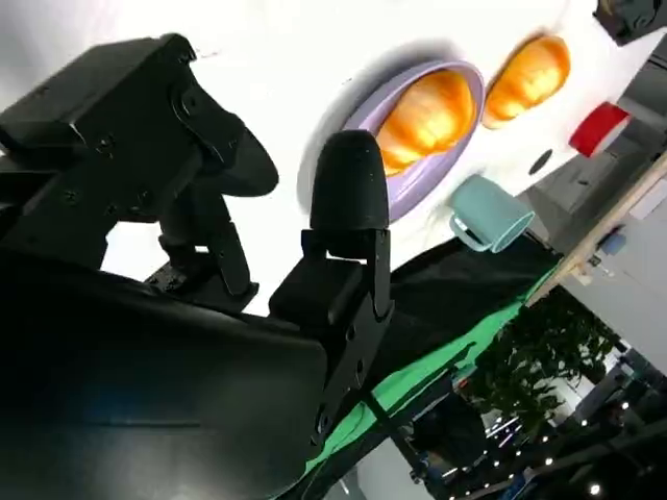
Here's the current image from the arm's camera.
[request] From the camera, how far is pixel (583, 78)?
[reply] 57.7 centimeters.
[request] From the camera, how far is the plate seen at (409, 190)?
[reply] 45.9 centimeters.
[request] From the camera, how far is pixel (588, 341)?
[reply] 382.6 centimeters.
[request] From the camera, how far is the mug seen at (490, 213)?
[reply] 55.5 centimeters.
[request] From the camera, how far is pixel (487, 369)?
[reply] 416.2 centimeters.
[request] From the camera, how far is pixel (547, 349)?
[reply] 399.1 centimeters.
